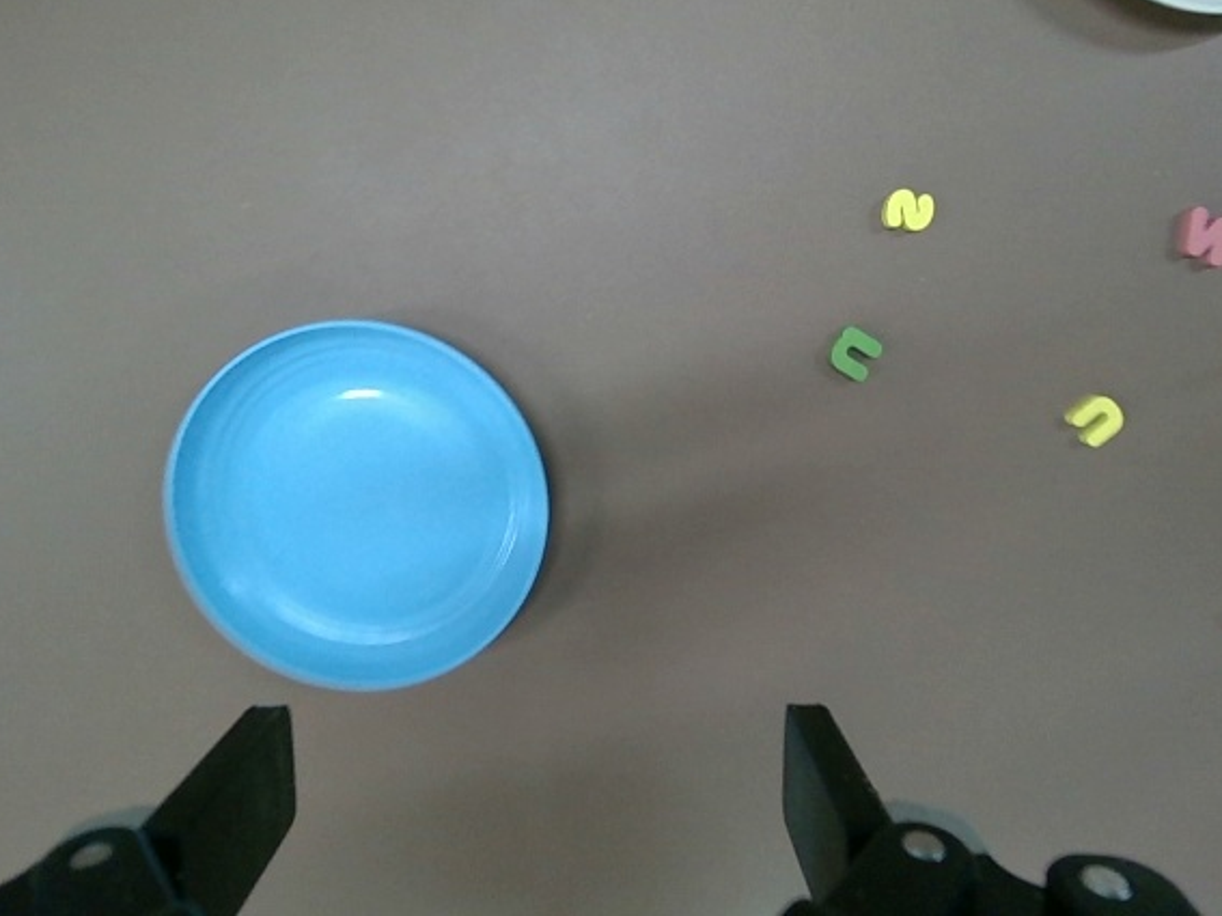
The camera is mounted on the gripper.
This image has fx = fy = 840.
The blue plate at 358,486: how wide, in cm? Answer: about 19.6cm
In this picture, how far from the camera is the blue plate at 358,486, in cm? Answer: about 44.8cm
